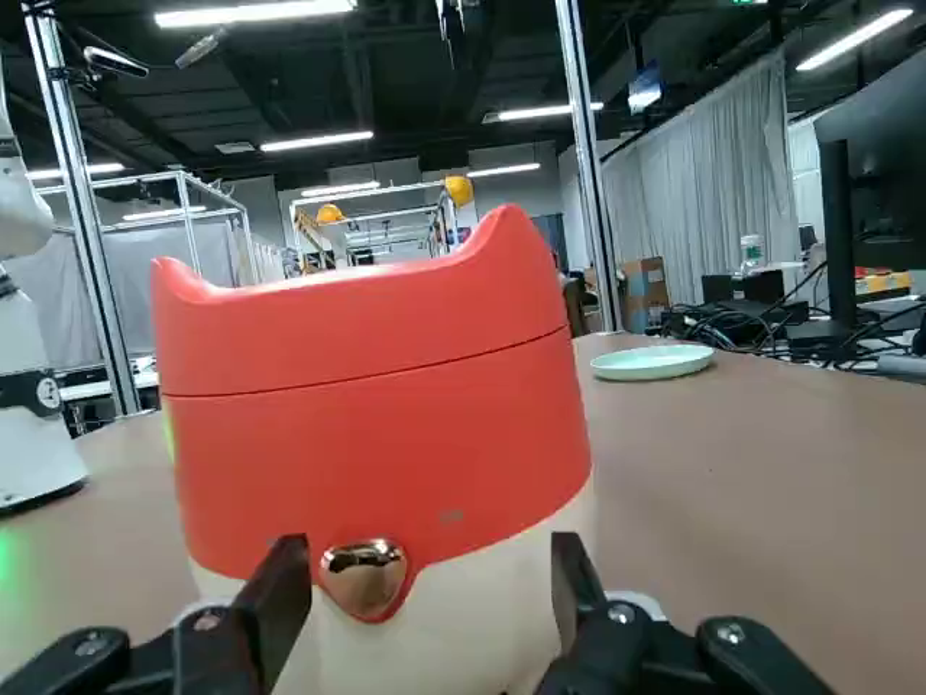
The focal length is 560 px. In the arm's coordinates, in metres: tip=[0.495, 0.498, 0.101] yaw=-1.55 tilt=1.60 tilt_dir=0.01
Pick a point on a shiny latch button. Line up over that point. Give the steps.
Shiny latch button: at (362, 575)
Where the gripper would land: below the picture
Error right in the picture: about -0.024 m
Error up in the picture: about 0.010 m
Picture right, in the arm's axes = (cos(yaw), sin(yaw)) = (cos(-1.55), sin(-1.55)) = (0.021, -1.000)
Picture up, in the arm's axes = (-sin(yaw), cos(yaw)) = (1.000, 0.021)
Move = error right * picture right + error up * picture up = -0.024 * (0.021, -1.000) + 0.010 * (1.000, 0.021) = (0.009, 0.024) m
Target = tip + move = (0.495, 0.498) + (0.009, 0.024) = (0.504, 0.522) m
Length of the move = sqrt(0.009^2 + 0.024^2) = 0.026 m
Lined up to begin with (within 0.02 m)? 0.026 >= 0.02, so no
